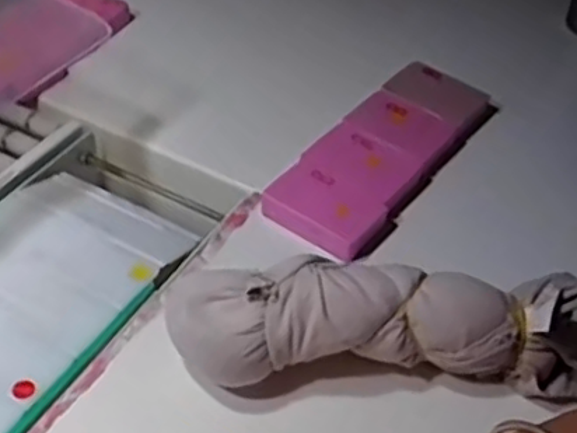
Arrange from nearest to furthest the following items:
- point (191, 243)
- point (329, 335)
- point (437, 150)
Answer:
point (329, 335), point (191, 243), point (437, 150)

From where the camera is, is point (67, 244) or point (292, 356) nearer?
point (292, 356)

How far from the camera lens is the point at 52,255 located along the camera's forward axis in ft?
1.516

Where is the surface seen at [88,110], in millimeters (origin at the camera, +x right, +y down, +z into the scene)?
(-145, -77, 579)

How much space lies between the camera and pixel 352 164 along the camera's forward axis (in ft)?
1.755

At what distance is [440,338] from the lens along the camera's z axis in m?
0.411

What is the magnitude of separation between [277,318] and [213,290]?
36 mm

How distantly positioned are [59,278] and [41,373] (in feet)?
0.203

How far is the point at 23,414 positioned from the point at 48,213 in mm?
139

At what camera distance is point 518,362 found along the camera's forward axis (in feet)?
1.393

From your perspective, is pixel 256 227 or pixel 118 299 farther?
pixel 256 227

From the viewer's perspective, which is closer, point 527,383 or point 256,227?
point 527,383

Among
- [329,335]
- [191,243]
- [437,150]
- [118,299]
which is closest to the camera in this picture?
[329,335]

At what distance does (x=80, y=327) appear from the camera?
0.432m

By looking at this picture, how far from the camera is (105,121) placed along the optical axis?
0.570 meters

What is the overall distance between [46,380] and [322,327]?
144 millimetres

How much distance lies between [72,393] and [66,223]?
11.7 centimetres

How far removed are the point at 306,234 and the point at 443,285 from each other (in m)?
0.107

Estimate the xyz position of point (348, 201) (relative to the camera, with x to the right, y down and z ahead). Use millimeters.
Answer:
(38, -10, 504)

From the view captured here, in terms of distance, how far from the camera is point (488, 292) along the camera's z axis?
0.422 metres

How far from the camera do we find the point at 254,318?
15.53 inches

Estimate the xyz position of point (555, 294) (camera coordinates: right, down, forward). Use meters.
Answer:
(0.144, 0.042, 0.427)

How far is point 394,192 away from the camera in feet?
1.726
